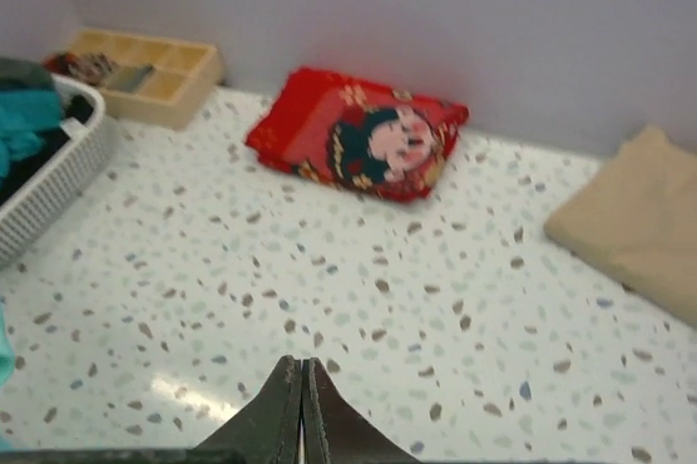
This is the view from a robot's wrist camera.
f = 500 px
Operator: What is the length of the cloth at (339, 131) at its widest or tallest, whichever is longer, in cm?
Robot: 27.6
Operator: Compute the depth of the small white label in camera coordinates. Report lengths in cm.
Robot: 75.8
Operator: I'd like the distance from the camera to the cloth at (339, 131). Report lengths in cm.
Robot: 72.1
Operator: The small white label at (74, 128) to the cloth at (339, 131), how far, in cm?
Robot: 40.9
